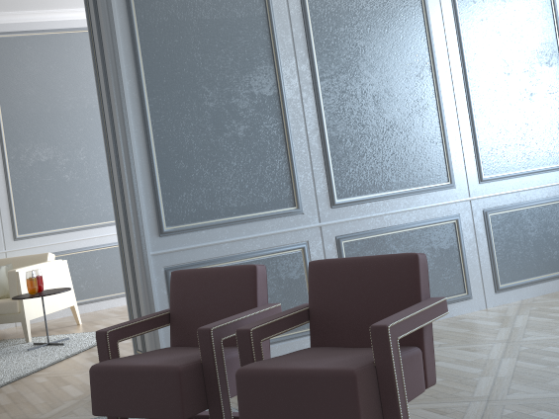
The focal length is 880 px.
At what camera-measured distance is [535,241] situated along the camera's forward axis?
18.0ft

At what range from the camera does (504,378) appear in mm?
3654

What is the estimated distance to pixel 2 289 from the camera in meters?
6.96

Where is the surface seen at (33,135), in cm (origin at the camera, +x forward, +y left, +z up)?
(772, 219, 66)

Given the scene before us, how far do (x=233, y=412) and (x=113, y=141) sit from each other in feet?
5.16

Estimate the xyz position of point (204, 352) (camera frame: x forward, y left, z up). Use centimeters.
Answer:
(308, 26, -50)

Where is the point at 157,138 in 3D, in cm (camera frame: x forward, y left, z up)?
(443, 62, 36)

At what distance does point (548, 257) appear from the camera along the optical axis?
5.52 meters

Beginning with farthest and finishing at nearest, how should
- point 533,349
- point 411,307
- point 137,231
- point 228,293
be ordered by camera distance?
point 137,231 > point 533,349 > point 228,293 > point 411,307

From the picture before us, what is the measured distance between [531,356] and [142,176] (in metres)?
2.03

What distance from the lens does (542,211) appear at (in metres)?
5.51

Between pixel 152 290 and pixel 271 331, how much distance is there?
1.49 metres

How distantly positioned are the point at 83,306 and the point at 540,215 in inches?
166

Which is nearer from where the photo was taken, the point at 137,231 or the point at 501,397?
the point at 501,397

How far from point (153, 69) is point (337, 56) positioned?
3.58 ft

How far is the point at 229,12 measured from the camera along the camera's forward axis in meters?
4.62

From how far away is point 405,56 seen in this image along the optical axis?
5105mm

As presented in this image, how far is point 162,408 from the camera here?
120 inches

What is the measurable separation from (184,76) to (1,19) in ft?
12.5

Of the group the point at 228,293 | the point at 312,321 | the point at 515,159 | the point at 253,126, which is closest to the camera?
the point at 312,321

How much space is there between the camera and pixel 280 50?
15.6ft

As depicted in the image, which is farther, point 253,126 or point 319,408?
point 253,126

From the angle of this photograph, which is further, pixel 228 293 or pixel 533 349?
pixel 533 349
